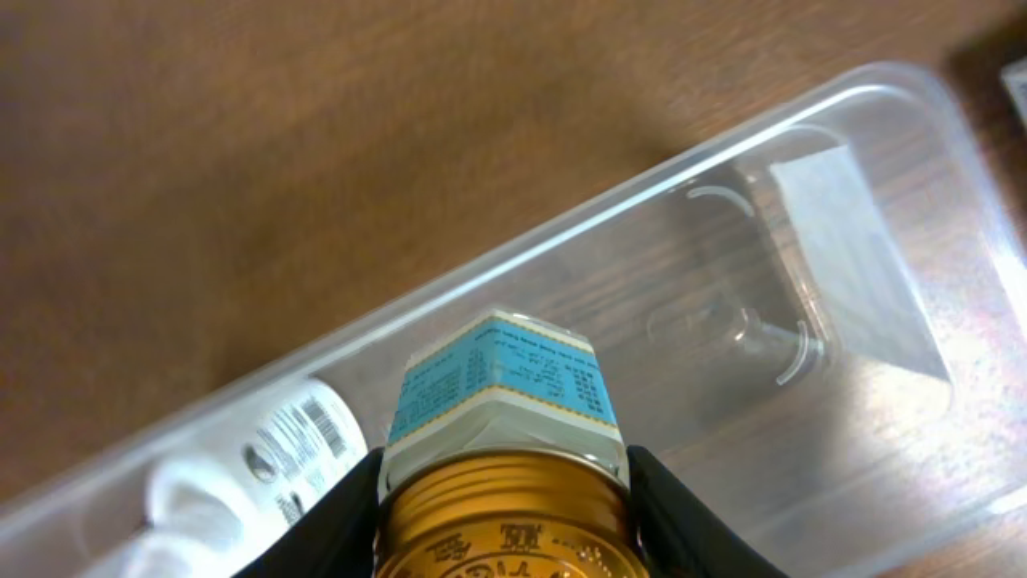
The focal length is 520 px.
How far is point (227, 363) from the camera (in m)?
0.250
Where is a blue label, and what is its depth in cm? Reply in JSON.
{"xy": [501, 355], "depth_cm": 9.3}
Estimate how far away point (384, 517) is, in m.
0.081
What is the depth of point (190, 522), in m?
0.139
